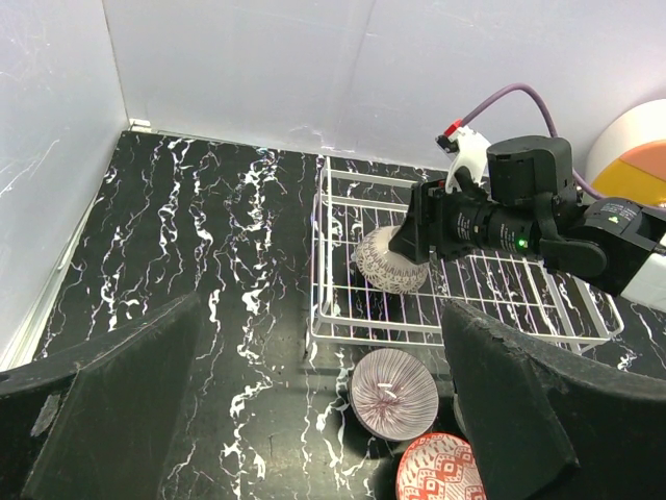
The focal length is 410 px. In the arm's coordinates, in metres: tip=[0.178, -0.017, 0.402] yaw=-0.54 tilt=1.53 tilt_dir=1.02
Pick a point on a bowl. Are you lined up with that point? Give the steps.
Bowl: at (393, 400)
Where the gripper would land if lowered vertically: (249, 479)
Error right in the picture ≈ 0.174 m
Error up in the picture ≈ 0.097 m
Picture right, in the arm's axes = (cos(yaw), sin(yaw)) = (cos(-0.54), sin(-0.54)) = (0.858, -0.514)
Picture up, in the arm's axes = (-sin(yaw), cos(yaw)) = (0.514, 0.858)
Move = error right × picture right + error up × picture up = 0.174 × (0.858, -0.514) + 0.097 × (0.514, 0.858) = (0.199, -0.006) m
Goal = tip + move = (0.178, -0.017) + (0.199, -0.006) = (0.377, -0.023) m
Length of the move = √(0.199² + (-0.006)²) = 0.199 m
Lined up (within 0.02 m)? 0.199 ≥ 0.02, so no
